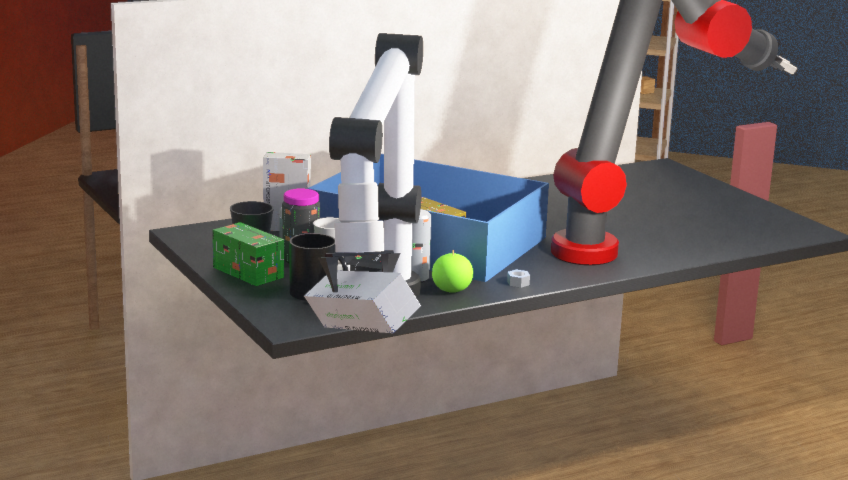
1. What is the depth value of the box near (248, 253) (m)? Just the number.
2.77
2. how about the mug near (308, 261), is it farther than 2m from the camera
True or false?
True.
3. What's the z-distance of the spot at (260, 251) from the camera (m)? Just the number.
2.76
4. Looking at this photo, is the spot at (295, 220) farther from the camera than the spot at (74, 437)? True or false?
False.
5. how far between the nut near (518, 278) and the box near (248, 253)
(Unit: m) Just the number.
0.51
